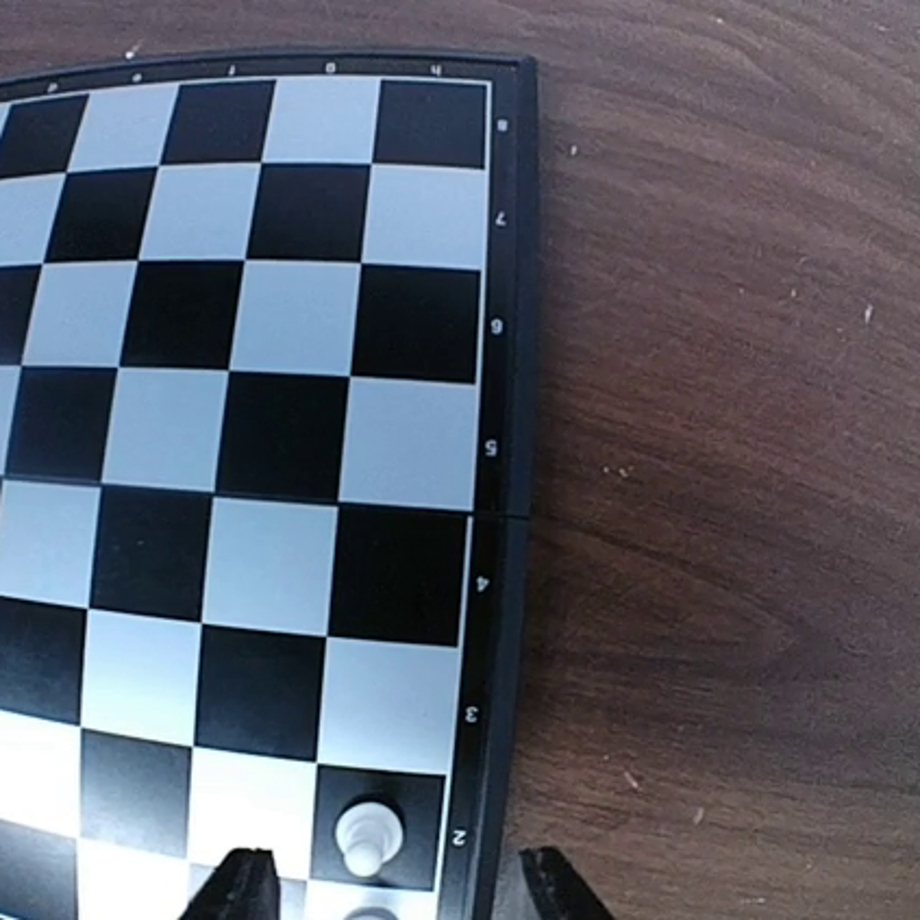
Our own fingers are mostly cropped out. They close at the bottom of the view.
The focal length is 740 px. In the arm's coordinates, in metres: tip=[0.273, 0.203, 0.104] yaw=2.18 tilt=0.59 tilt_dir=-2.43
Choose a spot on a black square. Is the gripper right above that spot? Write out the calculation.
Black square: pixel (262, 677)
Spot straight below the gripper: (416, 773)
Offset right in the picture ≈ -0.037 m
Offset up in the picture ≈ 0.024 m
Picture right, in the arm's axes = (cos(yaw), sin(yaw)) = (cos(2.18), sin(2.18)) = (-0.572, 0.820)
Picture up, in the arm's axes = (-sin(yaw), cos(yaw)) = (-0.820, -0.572)
Move = offset right * picture right + offset up * picture up = -0.037 * (-0.572, 0.820) + 0.024 * (-0.820, -0.572) = (0.001, -0.044) m
Target = tip + move = (0.273, 0.203) + (0.001, -0.044) = (0.274, 0.159) m
Distance to move = sqrt(0.001^2 + (-0.044)^2) = 0.044 m
Lined up (within 0.02 m)? 0.044 >= 0.02, so no
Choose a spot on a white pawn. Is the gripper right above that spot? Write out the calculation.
White pawn: pixel (366, 829)
Spot straight below the gripper: (416, 773)
Offset right in the picture ≈ -0.012 m
Offset up in the picture ≈ -0.011 m
Picture right, in the arm's axes = (cos(yaw), sin(yaw)) = (cos(2.18), sin(2.18)) = (-0.572, 0.820)
Picture up, in the arm's axes = (-sin(yaw), cos(yaw)) = (-0.820, -0.572)
Move = offset right * picture right + offset up * picture up = -0.012 * (-0.572, 0.820) + (-0.011) * (-0.820, -0.572) = (0.016, -0.004) m
Target = tip + move = (0.273, 0.203) + (0.016, -0.004) = (0.289, 0.199) m
Distance to move = sqrt(0.016^2 + (-0.004)^2) = 0.016 m
Lined up (within 0.02 m)? 0.016 < 0.02, so yes
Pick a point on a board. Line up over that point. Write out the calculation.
Board: pixel (120, 573)
Spot straight below the gripper: (416, 773)
Offset right in the picture ≈ -0.074 m
Offset up in the picture ≈ 0.050 m
Picture right, in the arm's axes = (cos(yaw), sin(yaw)) = (cos(2.18), sin(2.18)) = (-0.572, 0.820)
Picture up, in the arm's axes = (-sin(yaw), cos(yaw)) = (-0.820, -0.572)
Move = offset right * picture right + offset up * picture up = -0.074 * (-0.572, 0.820) + 0.050 * (-0.820, -0.572) = (0.001, -0.089) m
Target = tip + move = (0.273, 0.203) + (0.001, -0.089) = (0.274, 0.114) m
Distance to move = sqrt(0.001^2 + (-0.089)^2) = 0.089 m
Lined up before the move (within 0.02 m)? 0.089 >= 0.02, so no
